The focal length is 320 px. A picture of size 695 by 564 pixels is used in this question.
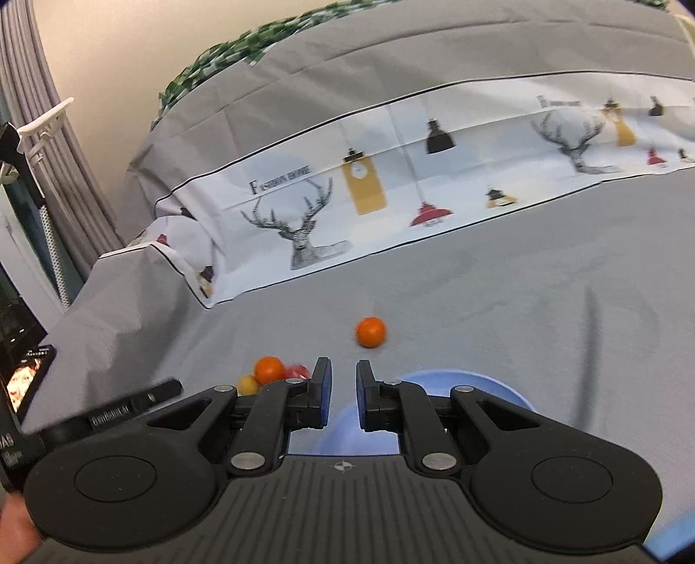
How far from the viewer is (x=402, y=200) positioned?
2.006 feet

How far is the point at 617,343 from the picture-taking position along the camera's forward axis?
24.1 cm

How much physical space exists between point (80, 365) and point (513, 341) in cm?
51.5

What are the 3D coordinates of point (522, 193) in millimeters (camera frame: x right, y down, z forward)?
(334, -181, 526)

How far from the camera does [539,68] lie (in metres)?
0.45

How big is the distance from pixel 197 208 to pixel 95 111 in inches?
25.82

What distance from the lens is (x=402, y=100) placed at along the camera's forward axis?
0.53 m

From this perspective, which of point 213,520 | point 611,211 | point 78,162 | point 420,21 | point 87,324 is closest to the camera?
point 213,520

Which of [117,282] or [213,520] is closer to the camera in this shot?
[213,520]

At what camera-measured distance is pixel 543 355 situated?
27.9 cm

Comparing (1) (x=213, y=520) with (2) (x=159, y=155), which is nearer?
(1) (x=213, y=520)

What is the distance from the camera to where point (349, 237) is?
619 mm

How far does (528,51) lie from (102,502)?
78.2cm

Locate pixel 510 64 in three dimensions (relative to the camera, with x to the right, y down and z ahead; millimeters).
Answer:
(327, -447, 465)

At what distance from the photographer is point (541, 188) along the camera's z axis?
1.692ft

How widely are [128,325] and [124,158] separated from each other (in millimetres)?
724

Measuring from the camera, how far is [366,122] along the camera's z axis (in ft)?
1.84

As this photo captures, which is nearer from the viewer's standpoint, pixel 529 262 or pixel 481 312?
pixel 481 312

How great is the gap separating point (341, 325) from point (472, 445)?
14.42 inches

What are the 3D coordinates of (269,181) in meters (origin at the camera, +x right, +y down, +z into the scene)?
(-0.153, -0.224, 0.628)

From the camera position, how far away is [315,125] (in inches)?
22.68

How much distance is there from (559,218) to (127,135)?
1.12 m

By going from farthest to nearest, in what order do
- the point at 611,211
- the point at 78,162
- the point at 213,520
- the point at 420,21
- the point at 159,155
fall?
the point at 78,162, the point at 159,155, the point at 420,21, the point at 611,211, the point at 213,520
